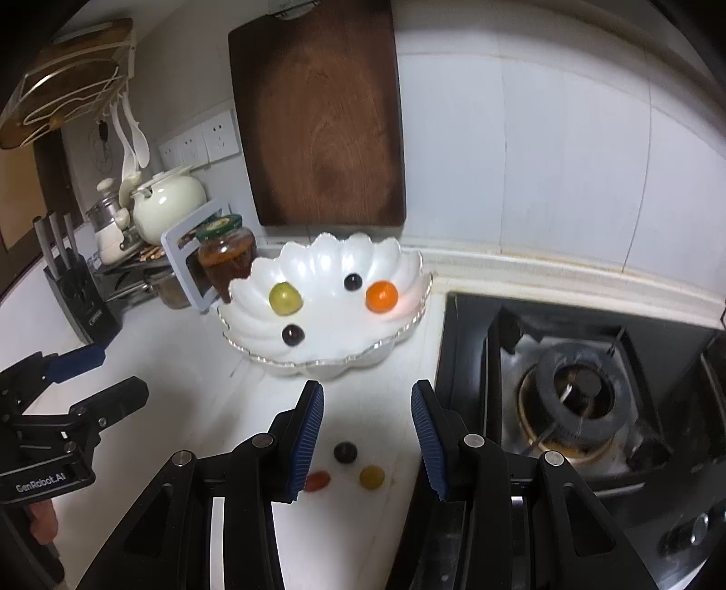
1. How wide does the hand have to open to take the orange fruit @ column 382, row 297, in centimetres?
Approximately 5 cm.
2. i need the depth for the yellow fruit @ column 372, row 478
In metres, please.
0.21 m from the camera.
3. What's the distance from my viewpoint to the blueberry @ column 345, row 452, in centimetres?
24 cm from the camera.
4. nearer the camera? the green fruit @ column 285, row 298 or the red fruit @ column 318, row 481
The red fruit, it seems.
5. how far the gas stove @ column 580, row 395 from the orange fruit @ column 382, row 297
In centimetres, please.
Best guess: 27 cm.
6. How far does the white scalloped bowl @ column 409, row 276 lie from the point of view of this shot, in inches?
Approximately 16 in.
